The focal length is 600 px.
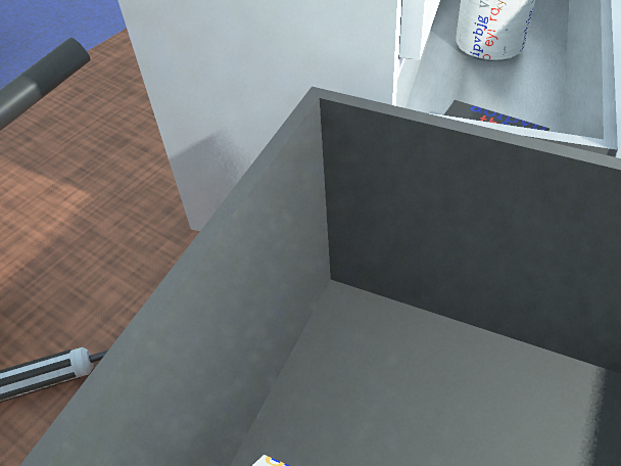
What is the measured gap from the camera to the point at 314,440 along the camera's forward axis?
0.374m

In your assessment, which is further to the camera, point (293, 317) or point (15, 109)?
point (15, 109)

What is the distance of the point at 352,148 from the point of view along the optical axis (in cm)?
34.9

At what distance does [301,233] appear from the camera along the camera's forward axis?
36.9 centimetres

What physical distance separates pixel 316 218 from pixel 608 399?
0.224 meters

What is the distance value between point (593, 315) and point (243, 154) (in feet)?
0.830

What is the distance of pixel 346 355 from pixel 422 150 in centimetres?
16.0

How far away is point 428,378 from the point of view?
39.6cm

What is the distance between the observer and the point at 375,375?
401 millimetres

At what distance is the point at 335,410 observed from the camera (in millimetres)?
387

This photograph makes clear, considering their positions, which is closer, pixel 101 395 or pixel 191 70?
pixel 101 395

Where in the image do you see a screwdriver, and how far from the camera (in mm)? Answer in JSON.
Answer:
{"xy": [27, 378], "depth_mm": 401}

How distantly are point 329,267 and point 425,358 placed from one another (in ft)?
0.317

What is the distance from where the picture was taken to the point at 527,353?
0.404 meters

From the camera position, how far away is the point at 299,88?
14.23 inches

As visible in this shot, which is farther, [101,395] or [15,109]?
[15,109]

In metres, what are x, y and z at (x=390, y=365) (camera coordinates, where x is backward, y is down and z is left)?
(-0.405, 0.090, -0.055)

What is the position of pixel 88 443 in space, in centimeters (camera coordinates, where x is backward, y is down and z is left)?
(-22.3, 7.6, 8.1)
